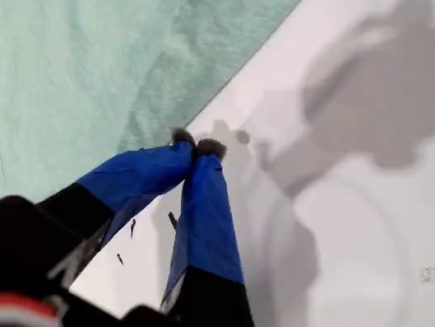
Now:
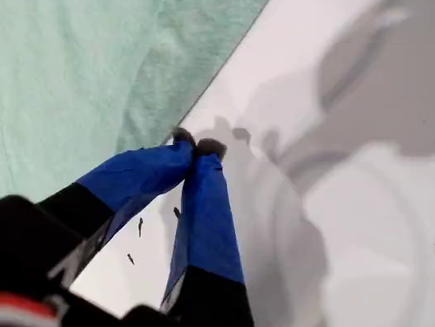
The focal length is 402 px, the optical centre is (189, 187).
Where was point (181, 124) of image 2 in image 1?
[183, 128]
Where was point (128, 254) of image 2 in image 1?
[118, 254]
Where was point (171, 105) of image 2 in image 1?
[177, 110]
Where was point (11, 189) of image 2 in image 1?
[1, 176]
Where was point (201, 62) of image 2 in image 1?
[211, 72]
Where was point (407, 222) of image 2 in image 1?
[398, 250]
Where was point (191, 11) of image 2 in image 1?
[206, 20]
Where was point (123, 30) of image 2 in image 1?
[134, 29]
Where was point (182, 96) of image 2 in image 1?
[190, 104]
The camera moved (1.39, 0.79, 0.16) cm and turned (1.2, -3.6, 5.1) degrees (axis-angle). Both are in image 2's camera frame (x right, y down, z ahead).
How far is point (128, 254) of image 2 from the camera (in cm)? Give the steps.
Match in image 1: (118, 254)
Lens distortion: small
Without the rotation = (118, 254) rotated by (-1.2, 3.6, -5.1) degrees = (150, 267)
Shift in x = 150 - 128 = 22 px
Pixels from centre = 150 - 189 = -39 px
Depth = (focal length * move right - pixels from centre * move ahead) / shift = (402 * 1.39 - (-39) * 0.16) / 22 = (558.78 - (-6.24)) / 22 = 565.02 / 22 = 25.7 cm
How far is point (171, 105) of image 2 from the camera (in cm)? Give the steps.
Match in image 1: (177, 110)
Lens distortion: small
Without the rotation = (177, 110) rotated by (-1.2, 3.6, -5.1) degrees = (196, 119)
Shift in x = 196 - 171 = 25 px
Pixels from centre = 196 - 189 = 7 px
Depth = (focal length * move right - pixels from centre * move ahead) / shift = (402 * 1.39 - 7 * 0.16) / 25 = (558.78 - 1.12) / 25 = 557.66 / 25 = 22.3 cm
